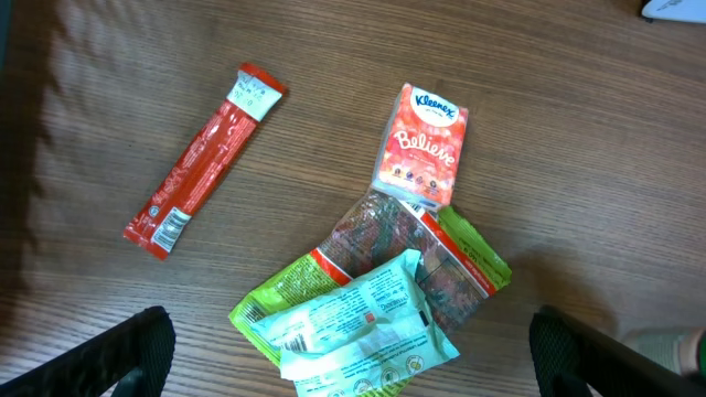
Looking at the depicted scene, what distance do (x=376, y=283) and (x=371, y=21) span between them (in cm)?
18.8

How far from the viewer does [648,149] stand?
29.8cm

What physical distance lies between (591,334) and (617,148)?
0.286m

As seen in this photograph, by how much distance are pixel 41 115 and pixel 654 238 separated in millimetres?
488

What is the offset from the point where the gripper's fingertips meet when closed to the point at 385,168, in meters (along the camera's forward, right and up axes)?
(0.133, 0.021, 0.054)

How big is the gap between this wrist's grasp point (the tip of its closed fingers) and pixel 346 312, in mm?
150

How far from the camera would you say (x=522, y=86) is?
0.916ft

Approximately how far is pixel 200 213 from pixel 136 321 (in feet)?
0.625

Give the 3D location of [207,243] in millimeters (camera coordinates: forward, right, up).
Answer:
(264, -108, -32)

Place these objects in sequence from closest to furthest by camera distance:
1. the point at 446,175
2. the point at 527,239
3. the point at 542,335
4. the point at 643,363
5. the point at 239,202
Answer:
1. the point at 643,363
2. the point at 542,335
3. the point at 446,175
4. the point at 239,202
5. the point at 527,239

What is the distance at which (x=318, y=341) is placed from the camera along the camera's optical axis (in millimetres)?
237

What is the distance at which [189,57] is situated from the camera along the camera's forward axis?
24.8 centimetres

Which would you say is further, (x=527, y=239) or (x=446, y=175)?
(x=527, y=239)

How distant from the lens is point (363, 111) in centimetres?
26.7

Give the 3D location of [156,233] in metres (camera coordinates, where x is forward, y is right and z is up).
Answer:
(0.252, -0.140, -0.024)

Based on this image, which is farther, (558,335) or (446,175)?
(446,175)

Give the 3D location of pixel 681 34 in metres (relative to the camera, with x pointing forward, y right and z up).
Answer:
(0.290, 0.266, 0.135)

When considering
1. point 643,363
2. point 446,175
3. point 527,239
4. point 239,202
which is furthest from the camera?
point 527,239

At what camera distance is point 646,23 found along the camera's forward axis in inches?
11.24

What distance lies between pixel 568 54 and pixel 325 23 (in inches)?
7.56

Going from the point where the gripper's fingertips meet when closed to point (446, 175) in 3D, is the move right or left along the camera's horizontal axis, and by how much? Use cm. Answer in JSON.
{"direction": "right", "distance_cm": 6.1}

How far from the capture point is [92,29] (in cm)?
23.9

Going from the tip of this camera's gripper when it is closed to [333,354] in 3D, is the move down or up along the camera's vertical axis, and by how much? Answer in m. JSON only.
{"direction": "down", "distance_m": 0.066}

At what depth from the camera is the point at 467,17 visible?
26.8 centimetres

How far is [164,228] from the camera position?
0.825 feet

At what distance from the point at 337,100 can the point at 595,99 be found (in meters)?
0.210

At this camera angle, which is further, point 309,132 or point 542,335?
point 309,132
